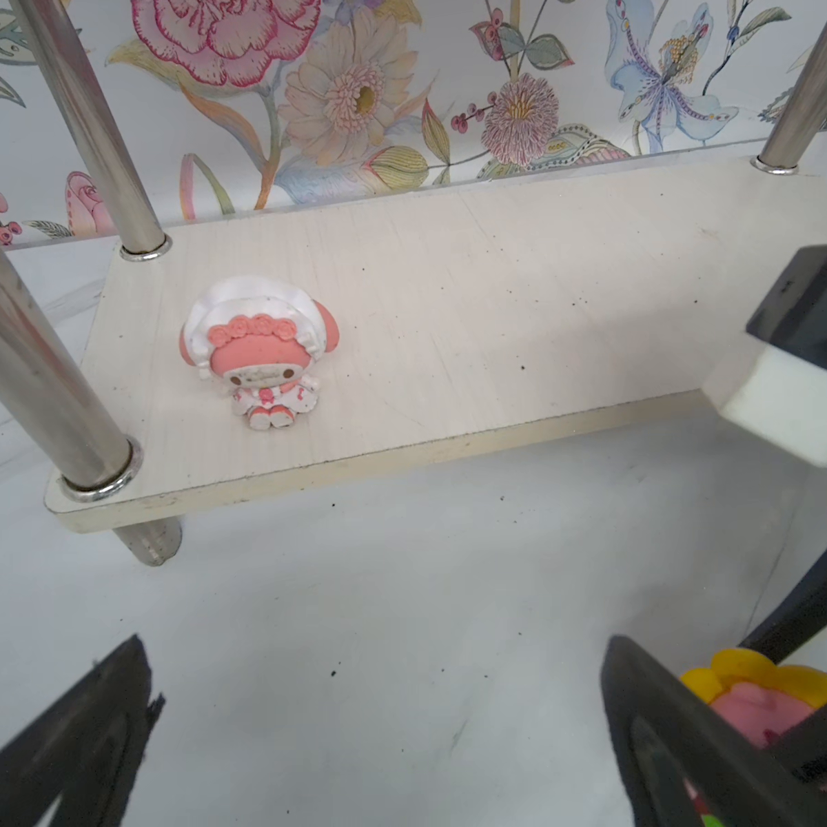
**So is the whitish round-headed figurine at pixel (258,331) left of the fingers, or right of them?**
left

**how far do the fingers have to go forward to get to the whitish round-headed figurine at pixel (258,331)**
3.8in

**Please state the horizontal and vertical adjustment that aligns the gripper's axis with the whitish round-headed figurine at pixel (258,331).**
left: 1.7in and up: 1.4in

